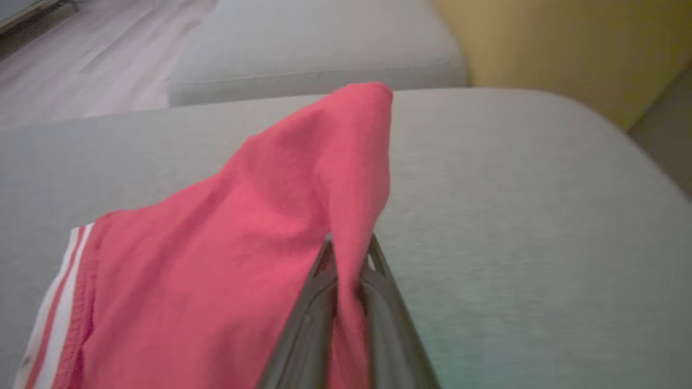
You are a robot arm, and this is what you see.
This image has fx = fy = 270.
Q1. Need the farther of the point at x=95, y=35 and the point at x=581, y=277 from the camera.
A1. the point at x=95, y=35

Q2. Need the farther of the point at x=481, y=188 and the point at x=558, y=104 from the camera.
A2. the point at x=558, y=104

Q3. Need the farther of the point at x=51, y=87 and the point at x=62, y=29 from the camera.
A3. the point at x=62, y=29

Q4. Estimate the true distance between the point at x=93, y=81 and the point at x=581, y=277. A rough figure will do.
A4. 183 centimetres

